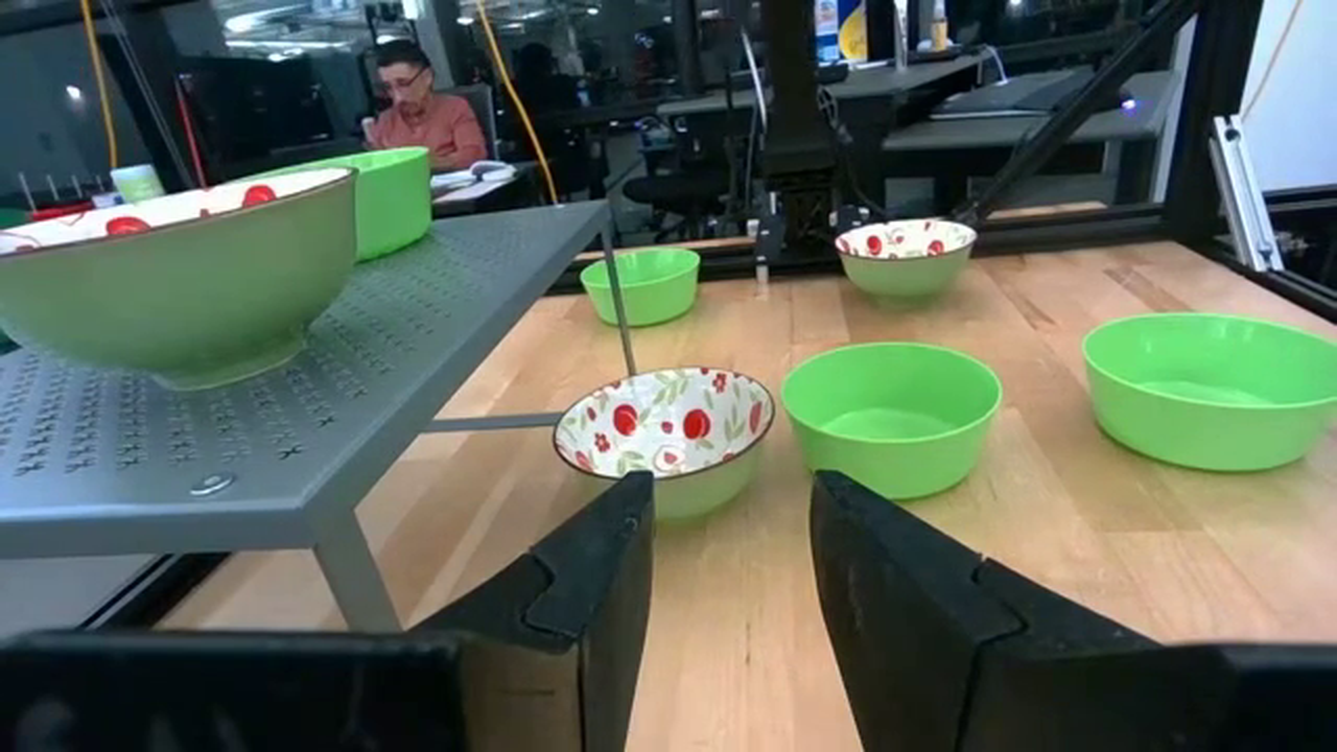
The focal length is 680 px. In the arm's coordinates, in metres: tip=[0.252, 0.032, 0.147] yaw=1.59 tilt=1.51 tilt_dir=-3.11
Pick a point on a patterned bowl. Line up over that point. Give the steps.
Patterned bowl: at (675, 420)
Spot straight below the gripper: below the picture
Offset right in the picture ≈ -0.027 m
Offset up in the picture ≈ 0.289 m
Picture right, in the arm's axes = (cos(yaw), sin(yaw)) = (cos(1.59), sin(1.59)) = (-0.019, 1.000)
Picture up, in the arm's axes = (-sin(yaw), cos(yaw)) = (-1.000, -0.019)
Move = offset right · picture right + offset up · picture up = -0.027 · (-0.019, 1.000) + 0.289 · (-1.000, -0.019) = (-0.288, -0.032) m
New position = tip + move = (0.252, 0.032) + (-0.288, -0.032) = (-0.036, 0.000) m
Length of the move = √((-0.288)² + (-0.032)²) = 0.290 m
Already lined up (within 0.02 m)? 0.290 ≥ 0.02, so no
